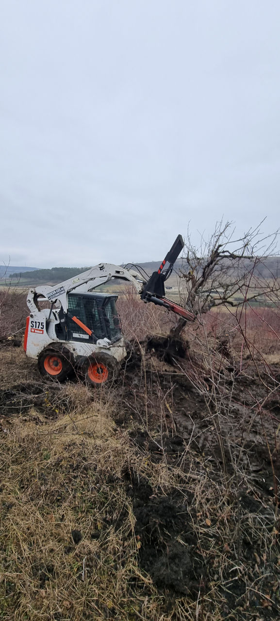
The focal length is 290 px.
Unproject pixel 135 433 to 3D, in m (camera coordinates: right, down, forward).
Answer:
(-0.07, 1.85, 4.38)

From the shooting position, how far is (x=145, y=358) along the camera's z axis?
7.16 meters

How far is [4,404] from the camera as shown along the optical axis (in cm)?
522

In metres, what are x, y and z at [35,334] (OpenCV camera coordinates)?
(-2.38, 0.53, 6.65)

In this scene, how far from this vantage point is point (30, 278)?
21594 mm

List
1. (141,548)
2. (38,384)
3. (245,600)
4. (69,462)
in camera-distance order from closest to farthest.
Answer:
(245,600) → (141,548) → (69,462) → (38,384)

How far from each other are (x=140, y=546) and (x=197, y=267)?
6.48 metres

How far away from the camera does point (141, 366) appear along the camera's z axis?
6.48 meters

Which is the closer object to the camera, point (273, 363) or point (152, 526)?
point (152, 526)

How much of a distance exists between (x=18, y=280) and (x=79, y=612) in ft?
30.0

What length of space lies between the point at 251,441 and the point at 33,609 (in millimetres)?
3178

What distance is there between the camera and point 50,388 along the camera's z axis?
5953 mm

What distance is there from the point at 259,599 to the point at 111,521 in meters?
1.37

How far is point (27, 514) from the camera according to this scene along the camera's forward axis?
292 cm

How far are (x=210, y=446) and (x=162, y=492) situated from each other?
120cm

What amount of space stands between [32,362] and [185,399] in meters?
4.18

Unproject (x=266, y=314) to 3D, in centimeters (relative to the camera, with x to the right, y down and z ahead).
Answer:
(322, 9, 745)

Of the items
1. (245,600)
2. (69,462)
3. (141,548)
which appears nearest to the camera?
(245,600)

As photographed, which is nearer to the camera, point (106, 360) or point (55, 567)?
point (55, 567)

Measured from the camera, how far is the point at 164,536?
2701 millimetres

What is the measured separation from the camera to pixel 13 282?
35.0ft

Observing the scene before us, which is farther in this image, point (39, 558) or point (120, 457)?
point (120, 457)

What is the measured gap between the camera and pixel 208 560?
248cm
